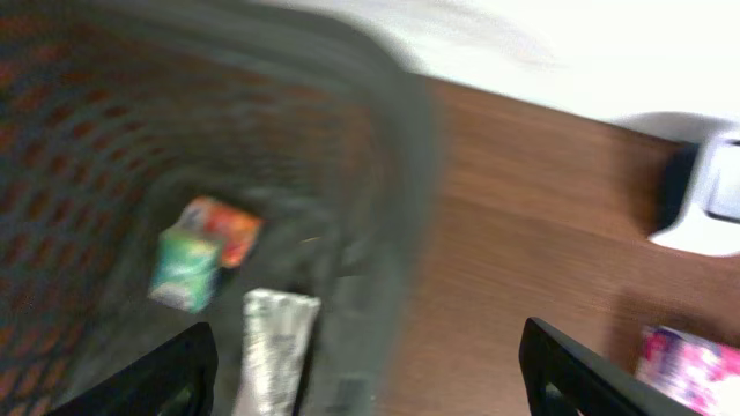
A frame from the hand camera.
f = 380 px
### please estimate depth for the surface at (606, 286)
That's 441 millimeters.

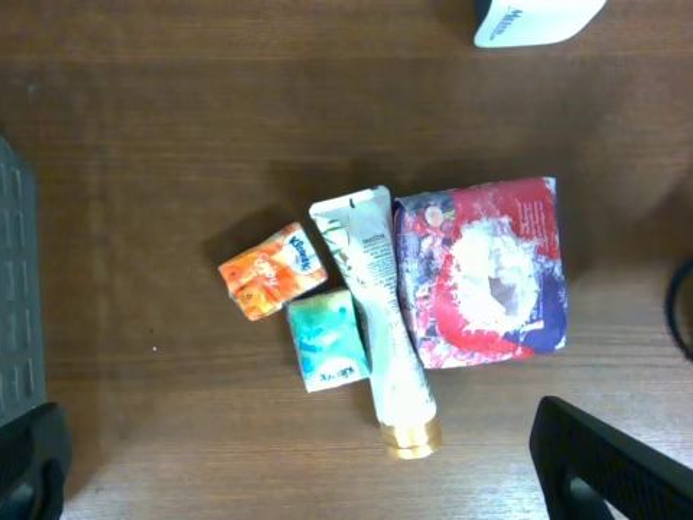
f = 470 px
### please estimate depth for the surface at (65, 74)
That's 371 millimeters.

